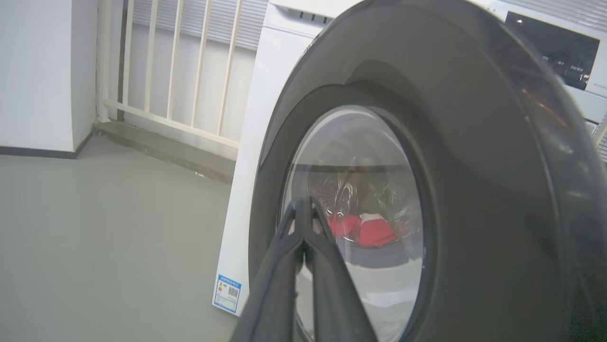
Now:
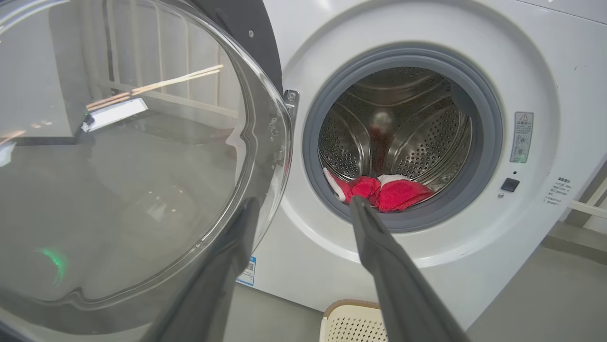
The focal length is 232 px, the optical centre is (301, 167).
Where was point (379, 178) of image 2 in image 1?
[360, 216]
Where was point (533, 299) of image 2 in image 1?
out of view
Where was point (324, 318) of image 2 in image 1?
out of view
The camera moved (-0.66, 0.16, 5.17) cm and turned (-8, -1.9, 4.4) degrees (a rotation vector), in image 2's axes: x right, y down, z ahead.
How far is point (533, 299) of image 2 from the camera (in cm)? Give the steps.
Same point in image 1: out of view, so can't triangulate
Depth ≈ 76.8 cm
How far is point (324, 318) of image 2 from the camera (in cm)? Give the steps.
Same point in image 1: out of view, so can't triangulate
Depth ≈ 46.6 cm
